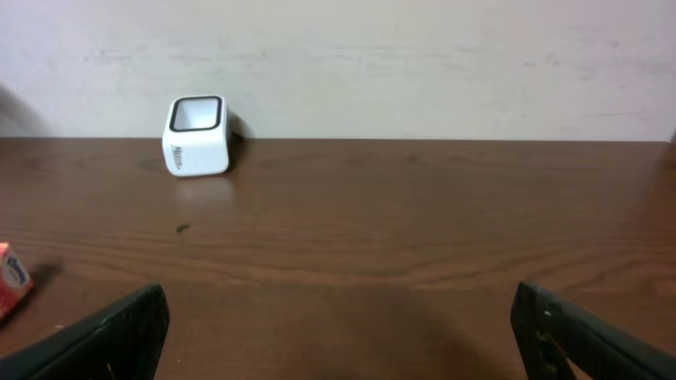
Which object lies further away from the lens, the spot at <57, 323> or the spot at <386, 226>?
The spot at <386, 226>
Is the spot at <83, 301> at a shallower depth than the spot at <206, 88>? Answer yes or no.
Yes
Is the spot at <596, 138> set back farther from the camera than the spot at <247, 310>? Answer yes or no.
Yes
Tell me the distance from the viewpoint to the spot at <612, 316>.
11.2 inches
